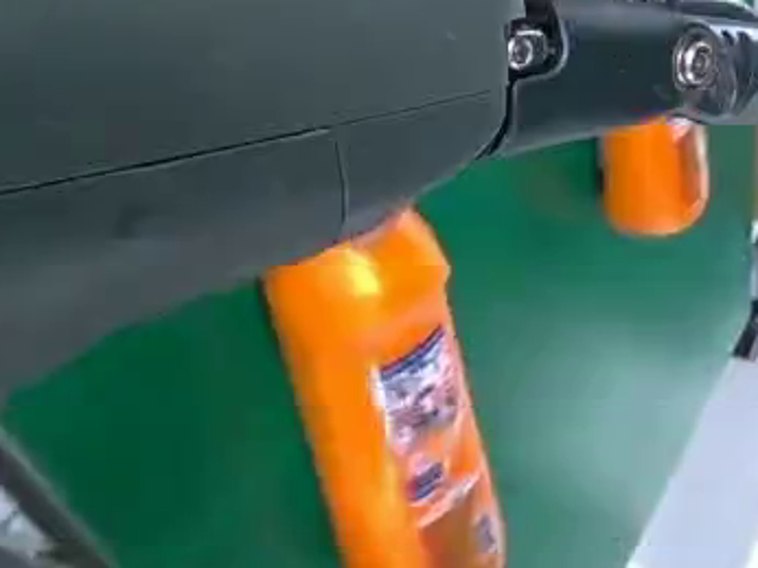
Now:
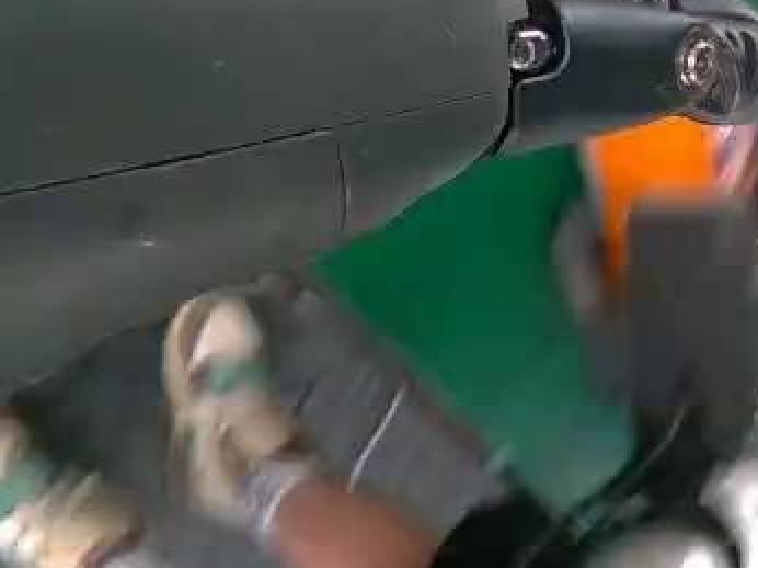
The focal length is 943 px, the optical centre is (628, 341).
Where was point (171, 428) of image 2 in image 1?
out of view
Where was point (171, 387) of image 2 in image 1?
out of view
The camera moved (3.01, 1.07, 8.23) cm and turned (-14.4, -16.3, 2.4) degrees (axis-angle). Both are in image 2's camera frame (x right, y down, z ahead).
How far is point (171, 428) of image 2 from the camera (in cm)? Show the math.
In image 1: out of view, so can't triangulate
Depth ≈ 115.5 cm
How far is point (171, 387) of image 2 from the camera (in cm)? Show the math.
In image 1: out of view, so can't triangulate
Depth ≈ 113.4 cm
